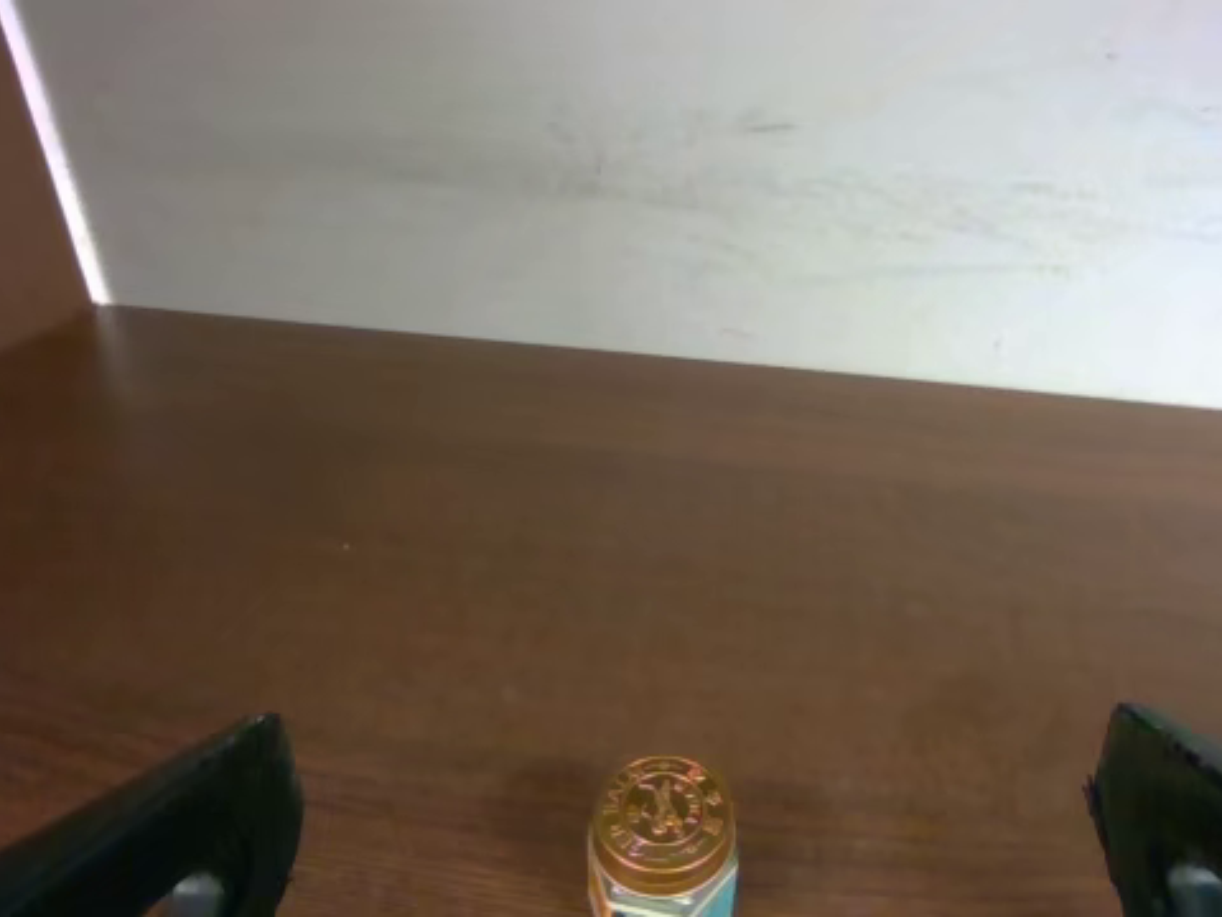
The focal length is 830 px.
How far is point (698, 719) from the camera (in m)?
0.323
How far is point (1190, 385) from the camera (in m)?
0.598
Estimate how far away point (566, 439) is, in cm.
51.5
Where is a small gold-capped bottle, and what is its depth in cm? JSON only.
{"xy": [658, 836], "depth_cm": 22.0}
